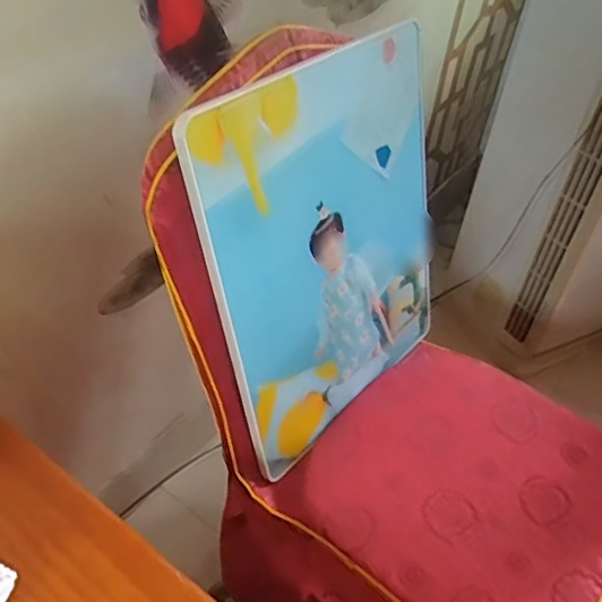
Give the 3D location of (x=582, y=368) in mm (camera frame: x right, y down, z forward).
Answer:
(731, 175, 1643)

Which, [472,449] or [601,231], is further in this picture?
[601,231]

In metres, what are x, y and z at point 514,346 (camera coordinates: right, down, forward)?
(0.549, 0.118, 1.626)

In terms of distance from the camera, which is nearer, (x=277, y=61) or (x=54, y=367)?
(x=277, y=61)

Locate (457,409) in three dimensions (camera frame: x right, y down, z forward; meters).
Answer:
(0.234, 0.161, 0.943)

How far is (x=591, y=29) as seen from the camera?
3.855 ft

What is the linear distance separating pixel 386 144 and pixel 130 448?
28.43 inches

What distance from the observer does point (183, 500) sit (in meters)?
1.309

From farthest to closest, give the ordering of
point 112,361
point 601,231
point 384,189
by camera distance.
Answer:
point 601,231 → point 112,361 → point 384,189

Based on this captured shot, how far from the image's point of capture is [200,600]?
22.37 inches

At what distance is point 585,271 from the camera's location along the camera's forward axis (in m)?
1.719

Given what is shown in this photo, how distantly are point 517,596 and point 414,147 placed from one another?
1.914 ft

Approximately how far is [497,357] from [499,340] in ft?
0.227

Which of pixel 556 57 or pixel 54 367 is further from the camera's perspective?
pixel 556 57

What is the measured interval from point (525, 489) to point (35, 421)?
68.9 cm

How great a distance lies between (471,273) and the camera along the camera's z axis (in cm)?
163.5

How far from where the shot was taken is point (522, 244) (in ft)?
4.782

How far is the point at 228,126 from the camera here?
2.012 ft

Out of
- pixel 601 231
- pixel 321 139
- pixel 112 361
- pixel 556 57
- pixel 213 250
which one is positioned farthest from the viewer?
pixel 601 231

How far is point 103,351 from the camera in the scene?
0.978 meters

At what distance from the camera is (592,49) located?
118.1 centimetres

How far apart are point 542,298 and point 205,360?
1.026 m

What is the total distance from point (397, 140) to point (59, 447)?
26.85 inches
